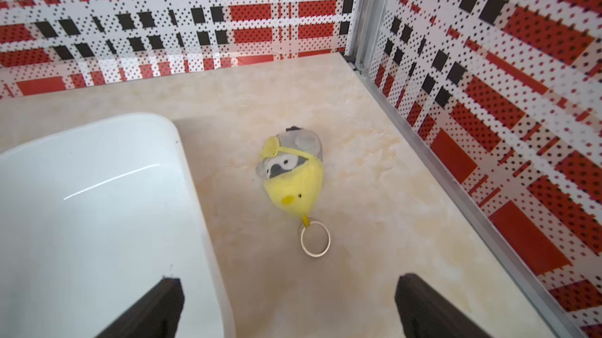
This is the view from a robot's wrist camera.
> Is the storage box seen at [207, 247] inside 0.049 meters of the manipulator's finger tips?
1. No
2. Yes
1. No
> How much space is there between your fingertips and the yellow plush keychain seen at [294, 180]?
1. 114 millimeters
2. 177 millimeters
1. 114 millimeters
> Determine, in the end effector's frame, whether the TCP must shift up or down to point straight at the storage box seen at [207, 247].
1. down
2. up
1. down
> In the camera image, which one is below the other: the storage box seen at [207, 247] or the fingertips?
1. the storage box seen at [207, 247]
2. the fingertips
2. the fingertips
